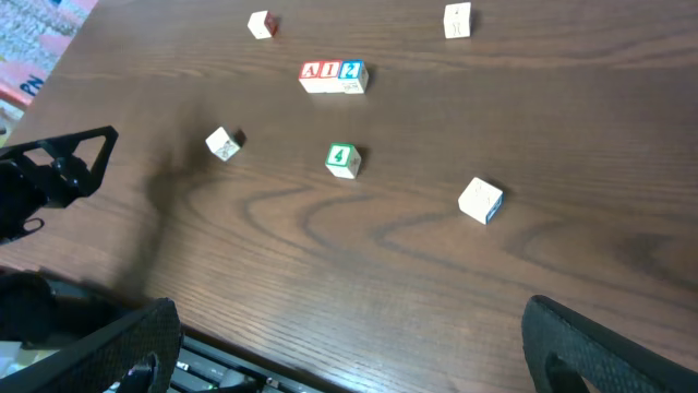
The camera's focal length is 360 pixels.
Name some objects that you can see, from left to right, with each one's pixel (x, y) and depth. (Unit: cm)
1. white number cube: [220, 143], 49.2 cm
2. white number cube: [262, 24], 56.9 cm
3. white number cube: [344, 161], 40.9 cm
4. white number cube: [353, 74], 45.4 cm
5. white number cube: [480, 200], 33.8 cm

